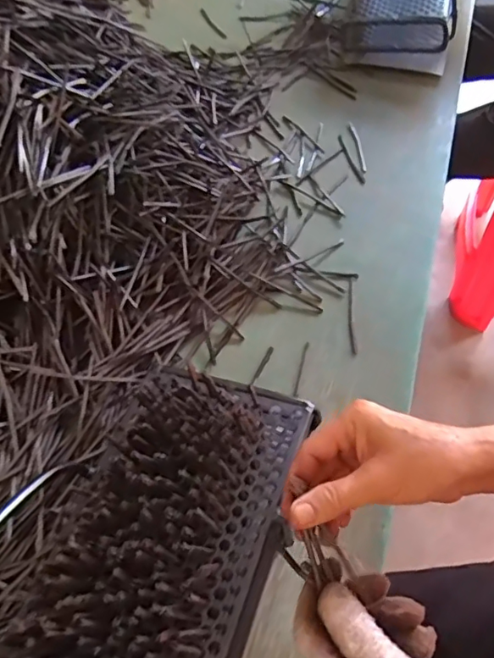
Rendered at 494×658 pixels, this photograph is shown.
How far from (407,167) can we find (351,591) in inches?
21.30

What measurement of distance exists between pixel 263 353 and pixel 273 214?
18.8cm

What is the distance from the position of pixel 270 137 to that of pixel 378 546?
1.791 feet

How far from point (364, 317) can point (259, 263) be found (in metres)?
0.132

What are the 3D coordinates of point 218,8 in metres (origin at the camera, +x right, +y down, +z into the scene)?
(-0.039, -0.542, 0.943)

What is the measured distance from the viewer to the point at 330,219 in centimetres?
64.9

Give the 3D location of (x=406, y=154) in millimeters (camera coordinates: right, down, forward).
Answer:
(217, -235, 704)

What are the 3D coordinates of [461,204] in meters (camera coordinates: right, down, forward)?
(0.585, -0.338, 1.391)

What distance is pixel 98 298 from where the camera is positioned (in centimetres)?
56.9

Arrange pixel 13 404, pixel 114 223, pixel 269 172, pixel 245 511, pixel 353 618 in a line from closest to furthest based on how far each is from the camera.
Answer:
1. pixel 353 618
2. pixel 245 511
3. pixel 13 404
4. pixel 114 223
5. pixel 269 172

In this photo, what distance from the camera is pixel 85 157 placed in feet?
1.926

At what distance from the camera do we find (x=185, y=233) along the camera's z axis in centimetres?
59.3

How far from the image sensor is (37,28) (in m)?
0.651

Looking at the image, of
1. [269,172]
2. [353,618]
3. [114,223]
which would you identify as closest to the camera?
[353,618]

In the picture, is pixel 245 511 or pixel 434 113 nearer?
pixel 245 511

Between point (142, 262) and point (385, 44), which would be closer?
point (142, 262)

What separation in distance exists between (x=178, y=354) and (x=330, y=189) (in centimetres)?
28.4

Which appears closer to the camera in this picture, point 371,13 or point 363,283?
point 363,283

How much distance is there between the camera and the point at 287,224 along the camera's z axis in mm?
651

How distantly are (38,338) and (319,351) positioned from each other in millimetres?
273

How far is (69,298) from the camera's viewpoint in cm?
57.2

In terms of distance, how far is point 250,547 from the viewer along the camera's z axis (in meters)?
0.385

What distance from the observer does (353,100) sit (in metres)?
0.775
